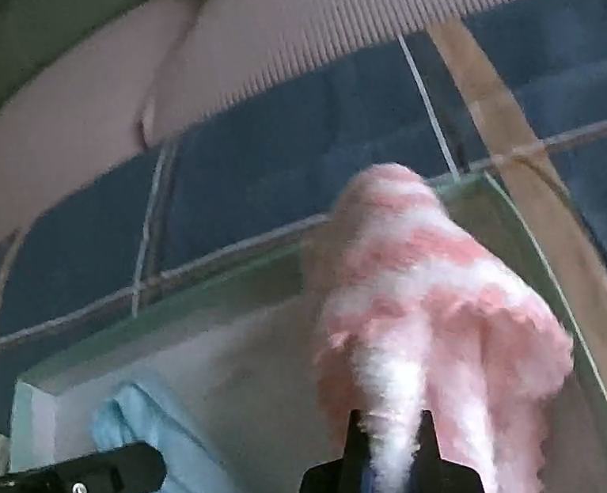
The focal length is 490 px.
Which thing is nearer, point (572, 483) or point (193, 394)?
point (572, 483)

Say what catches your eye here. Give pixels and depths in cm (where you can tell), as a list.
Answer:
- blue cloth [168, 443]
- fluffy pink-and-white striped cloth [421, 309]: 11.6 cm

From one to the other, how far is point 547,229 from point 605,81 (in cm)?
10.4

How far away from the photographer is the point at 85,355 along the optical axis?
24.8cm

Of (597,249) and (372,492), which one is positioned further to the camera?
(597,249)

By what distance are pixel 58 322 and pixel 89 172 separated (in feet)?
0.711

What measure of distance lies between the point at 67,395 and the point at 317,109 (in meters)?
0.239

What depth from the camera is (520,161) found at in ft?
0.693

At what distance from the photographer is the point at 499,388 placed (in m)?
0.132

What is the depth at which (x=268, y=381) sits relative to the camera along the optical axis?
208 millimetres

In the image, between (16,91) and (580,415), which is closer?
(580,415)

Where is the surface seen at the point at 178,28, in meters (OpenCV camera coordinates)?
(-0.203, -0.338, 0.689)

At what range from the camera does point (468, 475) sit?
88 millimetres

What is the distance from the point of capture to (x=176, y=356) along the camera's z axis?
0.241 metres

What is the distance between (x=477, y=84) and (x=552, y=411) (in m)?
0.189

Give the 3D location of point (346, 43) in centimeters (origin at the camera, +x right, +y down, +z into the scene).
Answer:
(2.9, -16.2, 36.2)

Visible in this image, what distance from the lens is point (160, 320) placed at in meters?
0.234

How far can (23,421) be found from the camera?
24.6 cm
